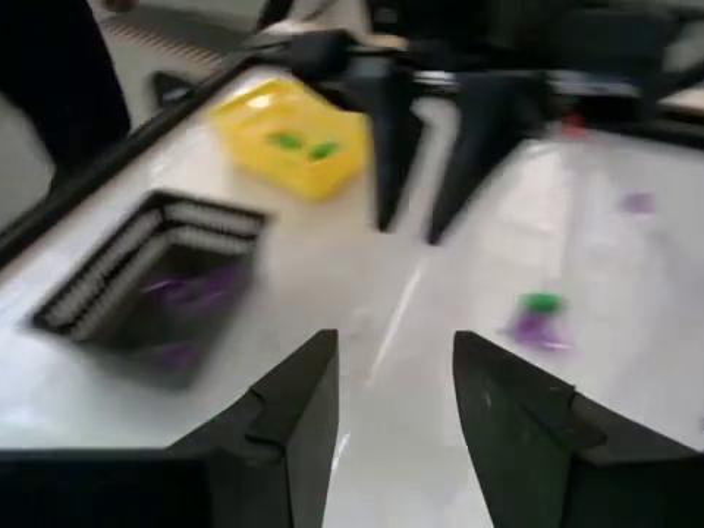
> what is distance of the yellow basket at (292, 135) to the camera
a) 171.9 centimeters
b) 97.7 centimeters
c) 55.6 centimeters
c) 55.6 centimeters
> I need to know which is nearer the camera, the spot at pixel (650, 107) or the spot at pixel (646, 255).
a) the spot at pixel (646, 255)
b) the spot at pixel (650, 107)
b) the spot at pixel (650, 107)
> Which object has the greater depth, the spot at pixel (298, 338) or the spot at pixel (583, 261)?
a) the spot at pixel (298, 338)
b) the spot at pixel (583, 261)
b) the spot at pixel (583, 261)
